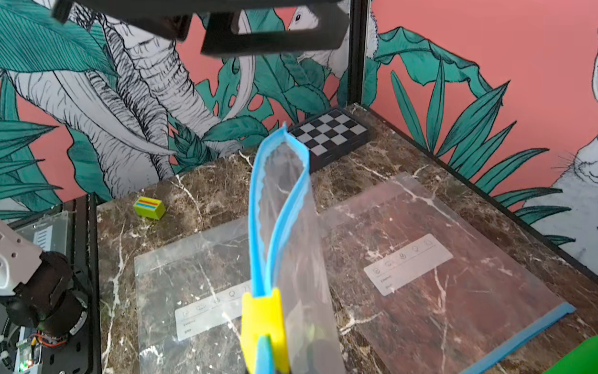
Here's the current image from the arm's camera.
distance from camera to the spot at (x=124, y=83) = 62.6 cm.
distance from camera to the spot at (x=491, y=126) = 61.4 cm.
distance from camera to the spot at (x=375, y=38) = 79.2 cm.
distance from camera to the spot at (x=454, y=209) = 62.4 cm.
distance from camera to the spot at (x=99, y=178) = 70.7 cm.
distance from camera to the spot at (x=484, y=41) = 57.2 cm.
range to the spot at (x=181, y=105) = 71.0 cm.
the spot at (x=454, y=209) ↔ the spot at (x=375, y=38) distance = 41.8 cm.
